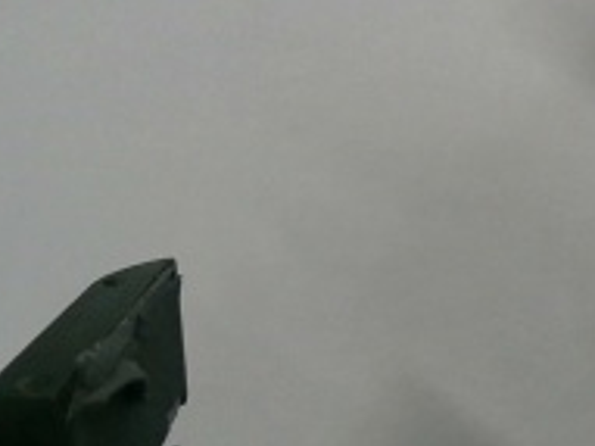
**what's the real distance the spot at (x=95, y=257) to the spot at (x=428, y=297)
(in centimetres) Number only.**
8.0

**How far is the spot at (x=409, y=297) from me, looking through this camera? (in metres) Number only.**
0.155

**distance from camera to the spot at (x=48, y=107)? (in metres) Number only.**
0.200

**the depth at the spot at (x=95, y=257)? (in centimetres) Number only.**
16.7

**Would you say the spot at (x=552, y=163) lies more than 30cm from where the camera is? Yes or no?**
no

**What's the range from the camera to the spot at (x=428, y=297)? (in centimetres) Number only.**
15.5

